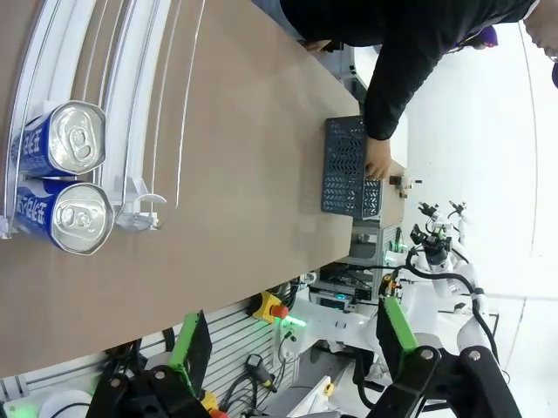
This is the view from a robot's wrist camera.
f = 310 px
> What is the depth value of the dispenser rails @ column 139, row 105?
35 centimetres
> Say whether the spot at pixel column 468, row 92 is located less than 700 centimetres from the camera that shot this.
Yes
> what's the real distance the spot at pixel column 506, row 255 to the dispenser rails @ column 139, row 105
431 centimetres
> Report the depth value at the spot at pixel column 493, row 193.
344 centimetres
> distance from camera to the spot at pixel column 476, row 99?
349 centimetres
